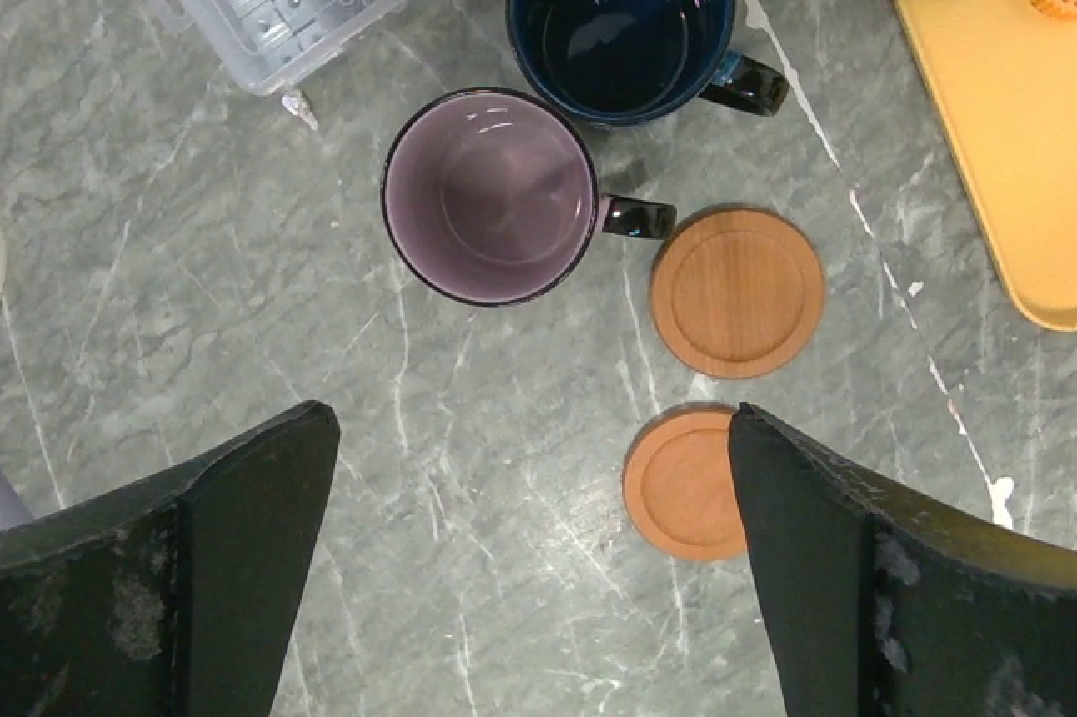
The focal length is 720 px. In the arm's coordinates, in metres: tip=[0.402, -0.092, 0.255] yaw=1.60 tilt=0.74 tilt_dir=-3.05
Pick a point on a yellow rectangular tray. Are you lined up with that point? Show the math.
Yellow rectangular tray: pixel (1056, 94)
Spot straight below the gripper: (571, 294)
Error right in the picture ≈ 0.238 m
Error up in the picture ≈ 0.105 m
Picture right, in the arm's axes = (cos(yaw), sin(yaw)) = (cos(1.60), sin(1.60)) = (-0.029, 1.000)
Picture up, in the arm's axes = (-sin(yaw), cos(yaw)) = (-1.000, -0.029)
Move = error right × picture right + error up × picture up = 0.238 × (-0.029, 1.000) + 0.105 × (-1.000, -0.029) = (-0.112, 0.235) m
New position = tip + move = (0.402, -0.092) + (-0.112, 0.235) = (0.290, 0.143) m
Length of the move = √((-0.112)² + 0.235²) = 0.260 m
Lined up (within 0.02 m)? 0.260 ≥ 0.02, so no
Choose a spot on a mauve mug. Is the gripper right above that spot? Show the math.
Mauve mug: pixel (497, 207)
Spot straight below the gripper: (571, 294)
Error right in the picture ≈ -0.039 m
Error up in the picture ≈ 0.045 m
Picture right, in the arm's axes = (cos(yaw), sin(yaw)) = (cos(1.60), sin(1.60)) = (-0.029, 1.000)
Picture up, in the arm's axes = (-sin(yaw), cos(yaw)) = (-1.000, -0.029)
Move = error right × picture right + error up × picture up = -0.039 × (-0.029, 1.000) + 0.045 × (-1.000, -0.029) = (-0.044, -0.040) m
New position = tip + move = (0.402, -0.092) + (-0.044, -0.040) = (0.358, -0.132) m
Length of the move = √((-0.044)² + (-0.040)²) = 0.059 m
Lined up (within 0.02 m)? 0.059 ≥ 0.02, so no
